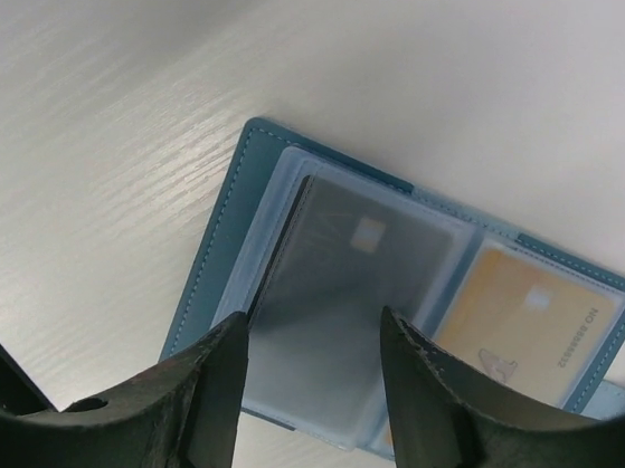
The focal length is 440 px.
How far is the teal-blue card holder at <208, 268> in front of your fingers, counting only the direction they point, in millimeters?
Still 13 millimeters.
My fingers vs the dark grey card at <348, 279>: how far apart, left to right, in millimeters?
Roughly 12 millimeters right for the dark grey card at <348, 279>.
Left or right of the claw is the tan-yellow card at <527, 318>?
Hmm, right.
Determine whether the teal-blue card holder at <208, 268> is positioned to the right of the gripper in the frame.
No
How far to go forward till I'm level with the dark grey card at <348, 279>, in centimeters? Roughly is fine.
Around 1 centimeter forward.
